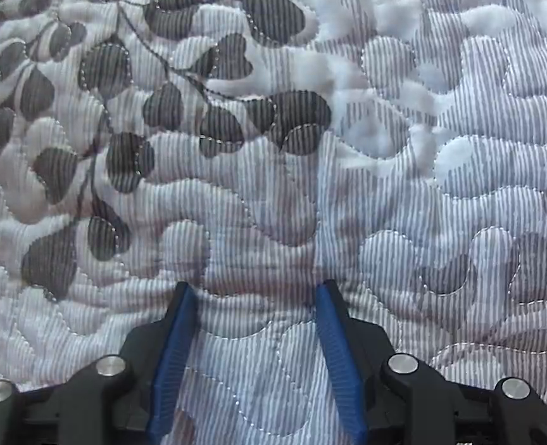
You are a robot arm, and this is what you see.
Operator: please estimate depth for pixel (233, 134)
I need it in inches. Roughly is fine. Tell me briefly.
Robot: The range from the camera to pixel (233, 134) is 5 in.
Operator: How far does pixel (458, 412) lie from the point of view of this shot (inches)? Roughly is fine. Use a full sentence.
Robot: As far as I can tell, pixel (458, 412) is 3 in from the camera.
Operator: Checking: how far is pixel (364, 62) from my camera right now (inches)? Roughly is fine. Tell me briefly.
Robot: The z-distance from the camera to pixel (364, 62) is 5 in.
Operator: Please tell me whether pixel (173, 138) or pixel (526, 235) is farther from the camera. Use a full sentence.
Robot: Between pixel (173, 138) and pixel (526, 235), the one lying at greater depth is pixel (173, 138).
